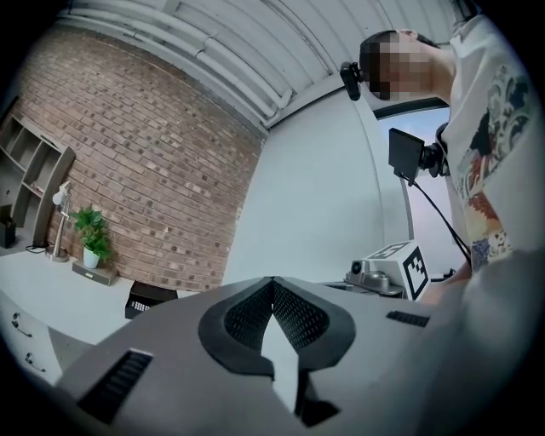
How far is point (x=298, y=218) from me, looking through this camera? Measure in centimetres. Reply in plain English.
It's 71.9 centimeters away.
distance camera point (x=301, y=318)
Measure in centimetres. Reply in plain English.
It's roughly 6.5 centimeters from the lens.
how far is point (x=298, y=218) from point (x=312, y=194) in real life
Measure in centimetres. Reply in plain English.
About 16.0 centimeters apart.
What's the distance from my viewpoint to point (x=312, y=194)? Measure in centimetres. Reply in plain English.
Roughly 71.8 centimeters.
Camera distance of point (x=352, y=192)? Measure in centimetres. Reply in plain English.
About 54.9 centimeters from the camera.
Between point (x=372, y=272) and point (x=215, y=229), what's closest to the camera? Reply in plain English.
Pretty sure it's point (x=372, y=272).
